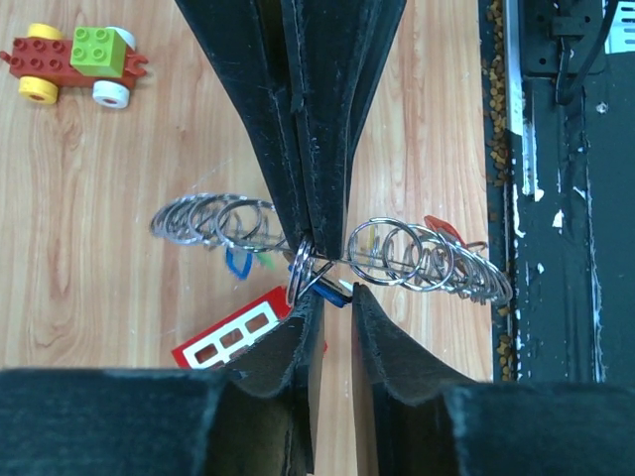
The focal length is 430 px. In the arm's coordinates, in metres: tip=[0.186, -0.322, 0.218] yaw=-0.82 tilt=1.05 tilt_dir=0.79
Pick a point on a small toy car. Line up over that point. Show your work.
Small toy car: pixel (93, 61)
Spot straight below the gripper: (352, 302)
Offset right in the image ≈ -0.202 m
Offset up in the image ≈ 0.183 m
Image right, in the arm's axes = (cos(yaw), sin(yaw)) = (cos(-0.82), sin(-0.82)) = (0.682, -0.731)
Image up, in the arm's axes = (-sin(yaw), cos(yaw)) = (0.731, 0.682)
Move = offset right × image right + offset up × image up = -0.202 × (0.682, -0.731) + 0.183 × (0.731, 0.682) = (-0.004, 0.272) m
Goal = tip + move = (0.186, -0.322) + (-0.004, 0.272) = (0.182, -0.050) m
Length of the move = √((-0.004)² + 0.272²) = 0.272 m
Lined up to begin with (within 0.02 m)? 0.272 ≥ 0.02, so no
